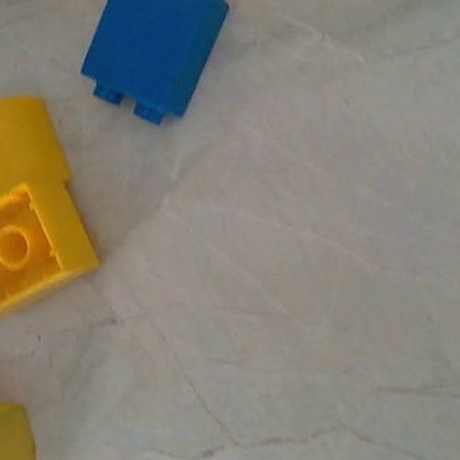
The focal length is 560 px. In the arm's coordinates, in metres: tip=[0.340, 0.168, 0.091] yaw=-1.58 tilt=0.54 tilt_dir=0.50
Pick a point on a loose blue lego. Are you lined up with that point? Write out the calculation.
Loose blue lego: pixel (154, 40)
Spot straight below the gripper: (324, 340)
Error right in the picture ≈ -0.046 m
Error up in the picture ≈ 0.091 m
Picture right, in the arm's axes = (cos(yaw), sin(yaw)) = (cos(-1.58), sin(-1.58)) = (-0.009, -1.000)
Picture up, in the arm's axes = (-sin(yaw), cos(yaw)) = (1.000, -0.009)
Move = error right × picture right + error up × picture up = -0.046 × (-0.009, -1.000) + 0.091 × (1.000, -0.009) = (0.091, 0.045) m
Goal = tip + move = (0.340, 0.168) + (0.091, 0.045) = (0.431, 0.213) m
Distance to move = √(0.091² + 0.045²) = 0.102 m
Lined up (within 0.02 m)? 0.102 ≥ 0.02, so no
